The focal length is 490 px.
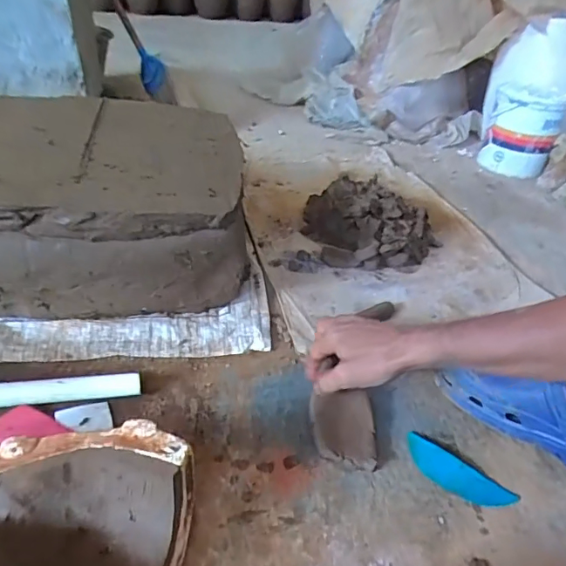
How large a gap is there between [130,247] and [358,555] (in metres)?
0.408

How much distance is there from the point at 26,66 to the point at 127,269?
743 millimetres

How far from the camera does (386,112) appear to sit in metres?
1.330

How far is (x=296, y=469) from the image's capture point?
507 mm

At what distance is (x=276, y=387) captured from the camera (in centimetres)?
59.6

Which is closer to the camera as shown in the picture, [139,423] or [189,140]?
[139,423]

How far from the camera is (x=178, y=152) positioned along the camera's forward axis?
71.0 cm

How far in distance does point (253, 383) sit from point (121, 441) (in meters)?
0.200

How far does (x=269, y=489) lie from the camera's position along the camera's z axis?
487 millimetres

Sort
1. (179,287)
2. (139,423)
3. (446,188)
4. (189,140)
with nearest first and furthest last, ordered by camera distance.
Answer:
1. (139,423)
2. (179,287)
3. (189,140)
4. (446,188)

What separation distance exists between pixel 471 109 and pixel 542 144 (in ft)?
0.853

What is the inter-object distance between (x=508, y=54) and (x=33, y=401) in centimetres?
129.7

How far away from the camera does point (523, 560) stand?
0.451 meters

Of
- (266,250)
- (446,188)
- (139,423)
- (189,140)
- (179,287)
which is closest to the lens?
(139,423)

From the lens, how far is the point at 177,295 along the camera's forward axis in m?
0.656

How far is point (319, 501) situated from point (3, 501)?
277 millimetres

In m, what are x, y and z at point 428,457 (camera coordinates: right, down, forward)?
(0.158, 0.189, 0.532)

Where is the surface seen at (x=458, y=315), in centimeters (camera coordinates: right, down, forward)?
(26.2, 4.8, 73.5)

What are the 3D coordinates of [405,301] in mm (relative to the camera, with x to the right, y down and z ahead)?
(183, 27, 738)

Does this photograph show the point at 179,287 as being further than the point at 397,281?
No

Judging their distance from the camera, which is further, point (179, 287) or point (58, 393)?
point (179, 287)

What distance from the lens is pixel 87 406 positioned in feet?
1.768

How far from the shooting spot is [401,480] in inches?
19.94
